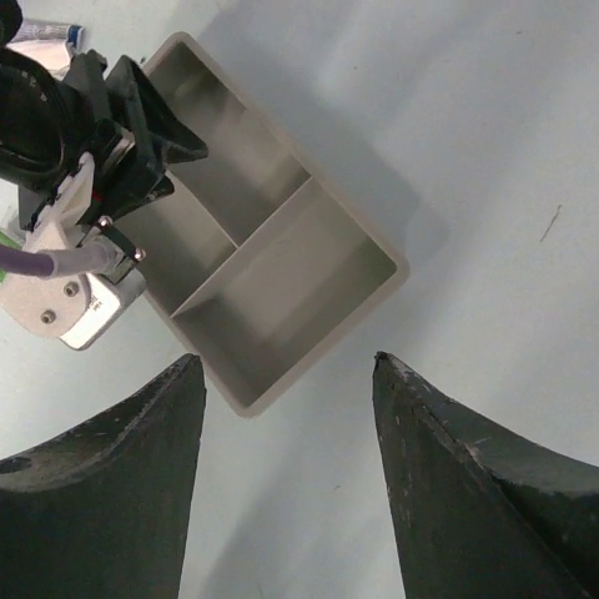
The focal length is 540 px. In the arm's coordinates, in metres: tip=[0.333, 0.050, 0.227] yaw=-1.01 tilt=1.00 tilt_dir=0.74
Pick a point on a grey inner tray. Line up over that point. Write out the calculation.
Grey inner tray: pixel (268, 267)
Going straight down, the gripper lands at: (375, 357)
Error right in the image ≈ -0.074 m
Error up in the image ≈ 0.063 m
Image right, in the arm's axes = (cos(yaw), sin(yaw)) = (cos(-1.01), sin(-1.01)) = (0.532, -0.847)
Image up, in the arm's axes = (-sin(yaw), cos(yaw)) = (0.847, 0.532)
Move = error right * image right + error up * image up = -0.074 * (0.532, -0.847) + 0.063 * (0.847, 0.532) = (0.014, 0.096) m
New position = tip + move = (0.333, 0.050) + (0.014, 0.096) = (0.347, 0.146) m
Distance to move = sqrt(0.014^2 + 0.096^2) = 0.097 m
Lined up to begin with (within 0.02 m)? 0.097 >= 0.02, so no
